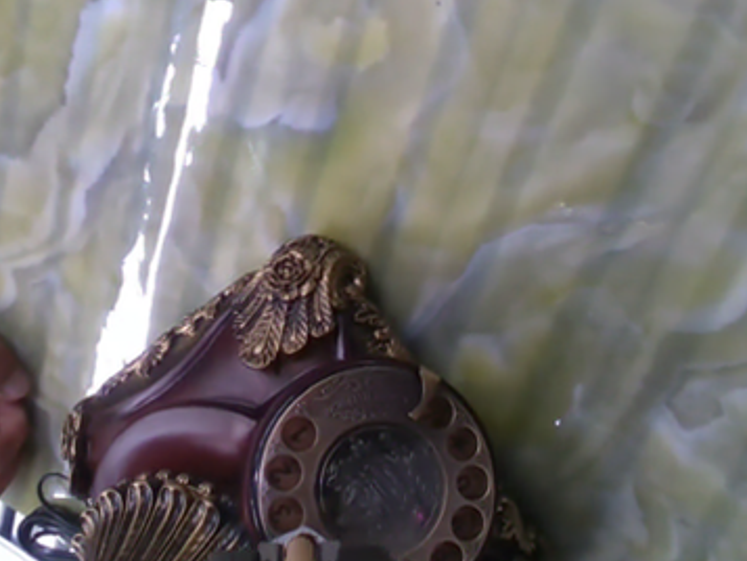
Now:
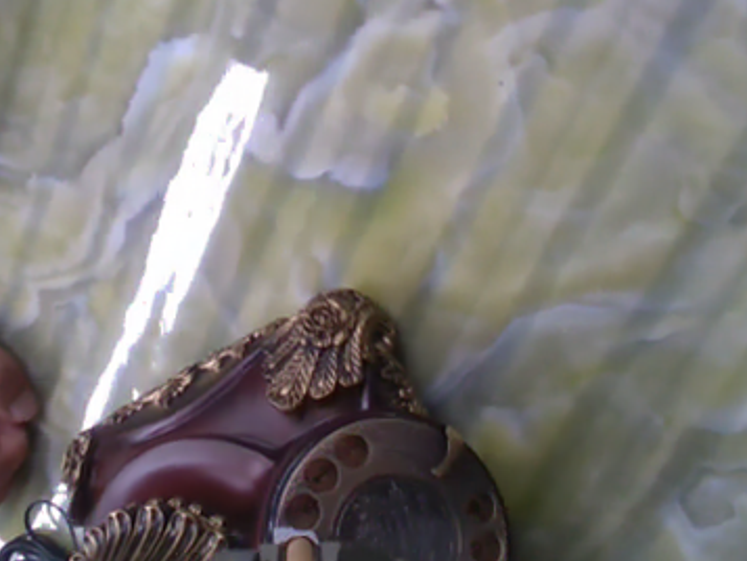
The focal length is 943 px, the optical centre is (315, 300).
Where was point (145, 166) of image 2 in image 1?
[94, 133]
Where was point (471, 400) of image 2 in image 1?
[449, 331]
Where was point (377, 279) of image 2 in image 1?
[341, 221]
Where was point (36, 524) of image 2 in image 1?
[50, 495]
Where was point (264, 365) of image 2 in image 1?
[235, 325]
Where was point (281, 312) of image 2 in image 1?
[249, 267]
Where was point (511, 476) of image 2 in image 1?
[495, 401]
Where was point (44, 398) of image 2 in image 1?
[36, 375]
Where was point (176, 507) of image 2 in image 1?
[164, 480]
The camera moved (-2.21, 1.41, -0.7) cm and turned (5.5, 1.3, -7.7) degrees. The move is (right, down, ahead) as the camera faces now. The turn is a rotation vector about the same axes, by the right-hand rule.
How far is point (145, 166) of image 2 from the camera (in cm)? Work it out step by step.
In image 1: (94, 133)
Lens distortion: small
Corrected for the turn = (94, 133) rotated by (-5.5, -1.3, 7.7) degrees = (93, 195)
Disparity in x = 93 - 145 = -52 px
Pixels from centre = 93 - 315 = -222 px
Depth = (focal length · move right - pixels from centre · move ahead) / disparity = (943 · (-2.21) - (-222) · (-0.7)) / (-52) = (-2084.03 - 155.4) / (-52) = -2239.43 / (-52) = 43.1 cm
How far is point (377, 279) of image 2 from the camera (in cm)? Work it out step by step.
In image 1: (341, 221)
Lens distortion: small
Corrected for the turn = (341, 221) rotated by (-5.5, -1.3, 7.7) degrees = (324, 314)
Disparity in x = 324 - 377 = -53 px
Pixels from centre = 324 - 315 = 9 px
Depth = (focal length · move right - pixels from centre · move ahead) / disparity = (943 · (-2.21) - 9 · (-0.7)) / (-53) = (-2084.03 - (-6.3)) / (-53) = -2077.73 / (-53) = 39.2 cm
